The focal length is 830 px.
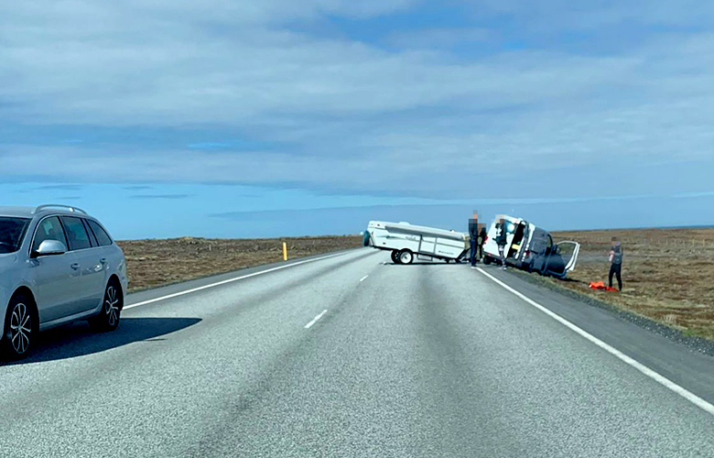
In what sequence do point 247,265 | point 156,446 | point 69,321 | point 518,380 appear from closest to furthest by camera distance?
point 156,446 → point 518,380 → point 69,321 → point 247,265

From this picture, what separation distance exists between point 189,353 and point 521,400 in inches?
181

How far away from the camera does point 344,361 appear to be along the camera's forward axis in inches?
389

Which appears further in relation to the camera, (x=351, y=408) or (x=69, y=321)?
(x=69, y=321)

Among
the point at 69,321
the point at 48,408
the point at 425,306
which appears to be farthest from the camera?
the point at 425,306

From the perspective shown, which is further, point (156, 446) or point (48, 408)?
point (48, 408)

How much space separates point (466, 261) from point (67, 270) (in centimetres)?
3001

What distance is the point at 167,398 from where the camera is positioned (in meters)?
7.74

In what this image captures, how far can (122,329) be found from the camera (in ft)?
43.1

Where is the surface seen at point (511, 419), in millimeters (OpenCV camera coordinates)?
(1287, 1585, 6926)

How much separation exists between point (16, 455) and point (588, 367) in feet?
20.4

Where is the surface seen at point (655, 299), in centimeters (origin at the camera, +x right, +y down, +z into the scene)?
(913, 214, 2536)

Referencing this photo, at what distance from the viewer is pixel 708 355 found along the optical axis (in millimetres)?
10805

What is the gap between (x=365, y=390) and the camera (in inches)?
320

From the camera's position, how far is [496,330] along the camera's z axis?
13.0 meters

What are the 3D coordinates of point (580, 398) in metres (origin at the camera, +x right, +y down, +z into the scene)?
(2.10, 1.59, 7.79)

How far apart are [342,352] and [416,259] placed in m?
31.8

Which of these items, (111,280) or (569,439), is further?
(111,280)

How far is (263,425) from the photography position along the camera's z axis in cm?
668

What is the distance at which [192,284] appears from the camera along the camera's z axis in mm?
23625

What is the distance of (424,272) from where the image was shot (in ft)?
100

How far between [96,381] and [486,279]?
1863 cm

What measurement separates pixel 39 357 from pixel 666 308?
1668cm
